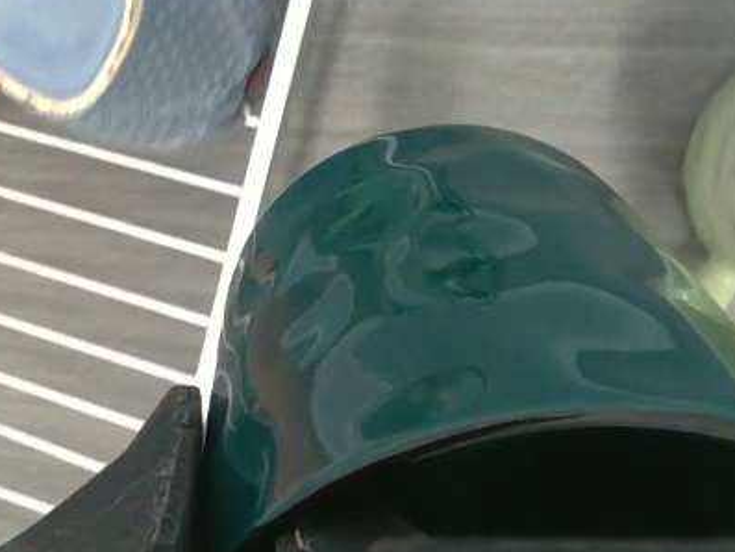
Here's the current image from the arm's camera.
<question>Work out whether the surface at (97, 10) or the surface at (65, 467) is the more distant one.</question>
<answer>the surface at (65, 467)</answer>
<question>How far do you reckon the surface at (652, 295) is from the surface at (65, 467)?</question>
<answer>30.1 cm</answer>
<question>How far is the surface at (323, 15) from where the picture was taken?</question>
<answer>29.9 cm</answer>
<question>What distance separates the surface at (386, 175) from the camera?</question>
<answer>13.7 cm</answer>
